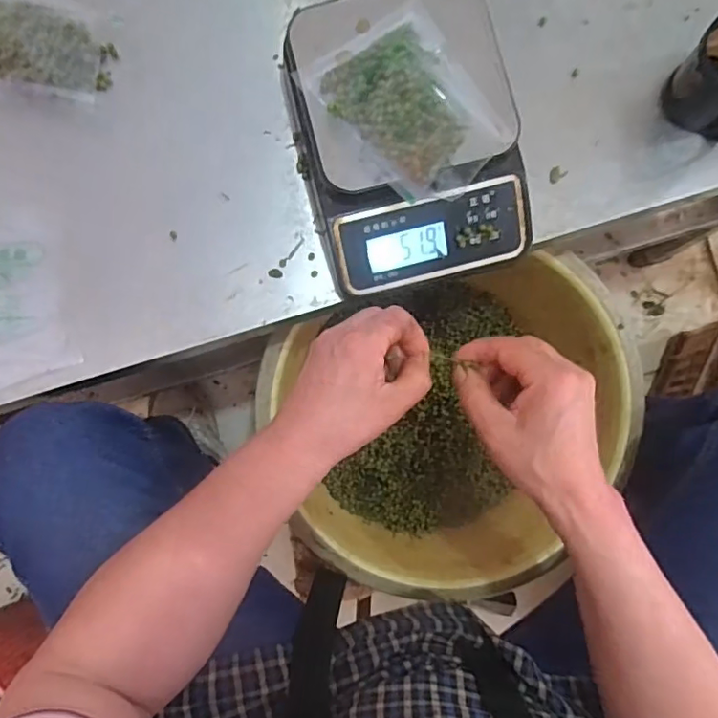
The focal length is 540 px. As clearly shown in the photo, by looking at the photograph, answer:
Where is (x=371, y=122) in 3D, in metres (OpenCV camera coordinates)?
(0.005, -0.160, 0.404)

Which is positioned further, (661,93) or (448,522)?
(448,522)

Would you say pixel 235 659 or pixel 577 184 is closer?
pixel 235 659

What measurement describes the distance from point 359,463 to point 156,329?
11.55 inches

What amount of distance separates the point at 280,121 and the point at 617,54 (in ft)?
0.914

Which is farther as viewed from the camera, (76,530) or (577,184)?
(577,184)

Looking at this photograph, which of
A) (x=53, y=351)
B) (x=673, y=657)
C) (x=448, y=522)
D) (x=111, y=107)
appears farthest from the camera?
(x=448, y=522)

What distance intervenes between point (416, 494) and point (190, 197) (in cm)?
39.9

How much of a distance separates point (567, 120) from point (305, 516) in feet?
1.358

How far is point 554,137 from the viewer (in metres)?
0.488

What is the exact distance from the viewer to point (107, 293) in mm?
431

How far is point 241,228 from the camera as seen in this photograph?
45.5cm

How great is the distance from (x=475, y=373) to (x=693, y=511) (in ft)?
0.710

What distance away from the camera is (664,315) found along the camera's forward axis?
96.4cm

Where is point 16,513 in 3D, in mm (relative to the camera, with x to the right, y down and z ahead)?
(-244, 110, 354)

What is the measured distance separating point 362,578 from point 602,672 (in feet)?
0.758

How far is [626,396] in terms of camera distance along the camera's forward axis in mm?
563

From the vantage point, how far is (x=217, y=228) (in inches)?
17.84

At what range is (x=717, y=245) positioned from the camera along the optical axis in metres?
0.985

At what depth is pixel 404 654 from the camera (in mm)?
421

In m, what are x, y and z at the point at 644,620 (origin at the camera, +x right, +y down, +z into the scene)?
(0.173, 0.161, 0.334)

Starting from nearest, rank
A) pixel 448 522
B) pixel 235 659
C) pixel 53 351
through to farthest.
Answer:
pixel 235 659 < pixel 53 351 < pixel 448 522

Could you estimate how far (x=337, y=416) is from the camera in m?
0.344
